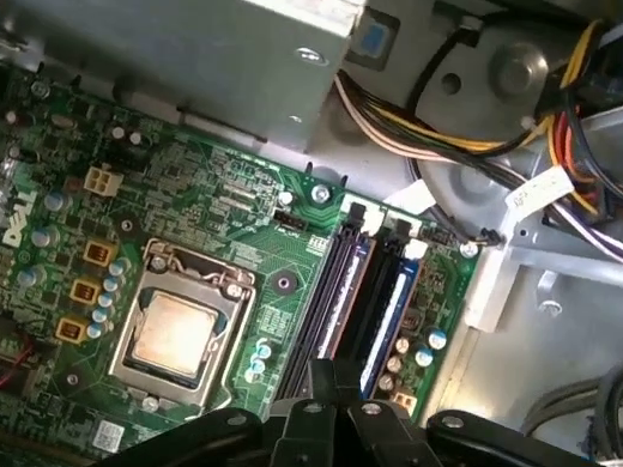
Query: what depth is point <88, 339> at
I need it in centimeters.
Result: 21.0cm
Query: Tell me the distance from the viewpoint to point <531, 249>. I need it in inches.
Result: 8.0in
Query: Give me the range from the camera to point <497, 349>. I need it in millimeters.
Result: 241mm
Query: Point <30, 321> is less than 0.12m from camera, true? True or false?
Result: False
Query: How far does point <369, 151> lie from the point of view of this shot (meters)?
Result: 0.224m
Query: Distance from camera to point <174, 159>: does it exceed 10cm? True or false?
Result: True
